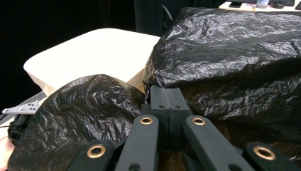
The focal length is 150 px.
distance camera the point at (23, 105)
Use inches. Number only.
15.4
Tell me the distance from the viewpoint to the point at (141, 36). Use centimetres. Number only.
27.8
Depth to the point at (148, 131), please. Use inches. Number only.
2.5
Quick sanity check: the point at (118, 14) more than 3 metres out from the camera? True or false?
False
